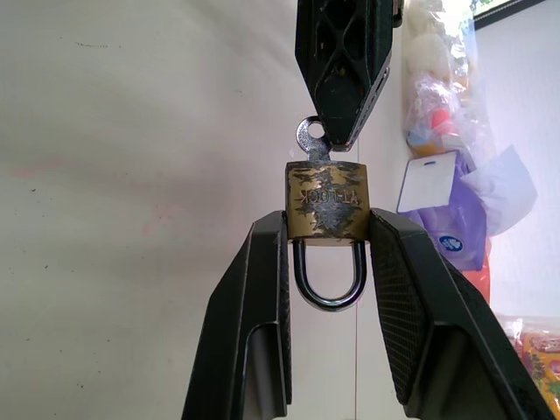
Question: For this image, is the camera closer to the point at (285, 383) or not, when compared with the key at (311, 140)?
Answer: yes

Question: Tell which is farther away: the point at (18, 261) or the point at (186, 176).
Answer: point at (186, 176)

Question: distance the key at (311, 140) and the point at (186, 176)
Give it in mm. Leave out the unit.
Answer: 93

Question: Which is closer to the camera if you compare the point at (409, 330) and the point at (473, 185)?
Answer: point at (409, 330)

Question: What is the depth value of the point at (88, 372) in mm? Leave out the unit.
Answer: 130

Question: How far from the camera would you say the point at (199, 241) is in mm? Leave out the unit.
Answer: 181

